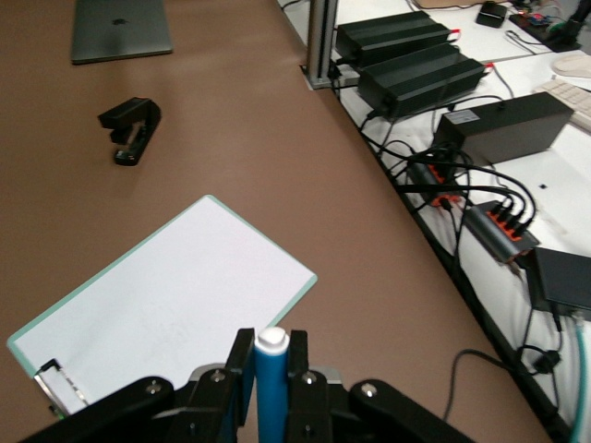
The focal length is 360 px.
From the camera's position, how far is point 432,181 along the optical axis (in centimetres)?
57.2

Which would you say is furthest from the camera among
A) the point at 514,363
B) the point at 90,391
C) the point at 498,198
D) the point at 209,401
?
the point at 498,198

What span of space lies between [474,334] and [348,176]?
0.300m

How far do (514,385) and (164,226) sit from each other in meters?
0.493

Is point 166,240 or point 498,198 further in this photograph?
point 498,198

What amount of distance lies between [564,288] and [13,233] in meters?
0.746

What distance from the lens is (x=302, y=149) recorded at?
63.6 cm

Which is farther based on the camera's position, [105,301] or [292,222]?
[292,222]

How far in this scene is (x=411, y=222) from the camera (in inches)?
21.58

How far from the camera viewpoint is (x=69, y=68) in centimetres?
75.0

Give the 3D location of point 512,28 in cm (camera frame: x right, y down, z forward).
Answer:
(59.2, -53.9, 97.8)

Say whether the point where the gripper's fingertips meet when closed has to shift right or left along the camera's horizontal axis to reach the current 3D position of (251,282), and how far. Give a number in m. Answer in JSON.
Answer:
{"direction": "left", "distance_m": 0.050}

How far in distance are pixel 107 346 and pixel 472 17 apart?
3.917 feet

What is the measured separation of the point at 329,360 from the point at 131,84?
2.167 ft

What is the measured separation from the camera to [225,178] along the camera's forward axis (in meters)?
0.582

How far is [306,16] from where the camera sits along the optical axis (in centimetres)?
95.3

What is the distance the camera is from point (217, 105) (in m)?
0.697

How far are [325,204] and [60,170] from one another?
43.3 cm

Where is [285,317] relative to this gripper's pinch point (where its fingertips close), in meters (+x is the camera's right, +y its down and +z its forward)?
(-0.004, 0.059, 0.282)

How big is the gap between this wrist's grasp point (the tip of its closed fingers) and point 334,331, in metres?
0.290

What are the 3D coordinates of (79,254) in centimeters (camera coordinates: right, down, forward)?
(-29.8, 4.3, 48.5)

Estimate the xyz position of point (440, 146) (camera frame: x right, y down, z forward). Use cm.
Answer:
(22.2, -11.9, 55.2)

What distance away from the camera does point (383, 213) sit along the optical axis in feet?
1.823

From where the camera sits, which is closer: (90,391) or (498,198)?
(90,391)

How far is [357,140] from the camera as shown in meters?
0.656

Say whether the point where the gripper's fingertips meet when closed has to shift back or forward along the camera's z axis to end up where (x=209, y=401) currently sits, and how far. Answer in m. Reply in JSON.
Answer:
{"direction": "back", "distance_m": 0.062}

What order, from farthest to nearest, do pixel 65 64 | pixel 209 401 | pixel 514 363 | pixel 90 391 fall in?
pixel 65 64, pixel 514 363, pixel 90 391, pixel 209 401
